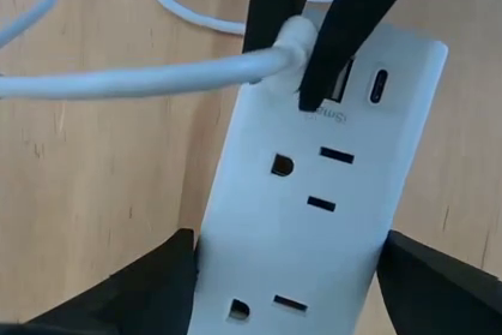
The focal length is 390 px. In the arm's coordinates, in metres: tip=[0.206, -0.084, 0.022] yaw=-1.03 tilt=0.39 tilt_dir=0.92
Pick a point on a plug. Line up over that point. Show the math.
Plug: pixel (298, 37)
Where the gripper would land: (279, 252)
Offset right in the image ≈ 0.006 m
Offset up in the image ≈ 0.045 m
Image right, in the arm's axes = (cos(yaw), sin(yaw)) = (cos(-1.03), sin(-1.03)) = (0.515, -0.857)
Image up, in the arm's axes = (-sin(yaw), cos(yaw)) = (0.857, 0.515)
Move = offset right × image right + offset up × image up = 0.006 × (0.515, -0.857) + 0.045 × (0.857, 0.515) = (0.042, 0.018) m
New position = tip + move = (0.206, -0.084) + (0.042, 0.018) = (0.248, -0.066) m
Length of the move = √(0.042² + 0.018²) = 0.046 m
Lined up to begin with (within 0.02 m)? 0.046 ≥ 0.02, so no
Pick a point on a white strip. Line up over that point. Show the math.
White strip: pixel (306, 215)
Where the gripper would land: (279, 252)
Offset right in the image ≈ 0.008 m
Offset up in the image ≈ 0.011 m
Image right, in the arm's axes = (cos(yaw), sin(yaw)) = (cos(-1.03), sin(-1.03)) = (0.515, -0.857)
Image up, in the arm's axes = (-sin(yaw), cos(yaw)) = (0.857, 0.515)
Move = offset right × image right + offset up × image up = 0.008 × (0.515, -0.857) + 0.011 × (0.857, 0.515) = (0.014, -0.001) m
New position = tip + move = (0.206, -0.084) + (0.014, -0.001) = (0.220, -0.085) m
Length of the move = √(0.014² + (-0.001)²) = 0.014 m
Lined up to begin with (within 0.02 m)? 0.014 < 0.02, so yes
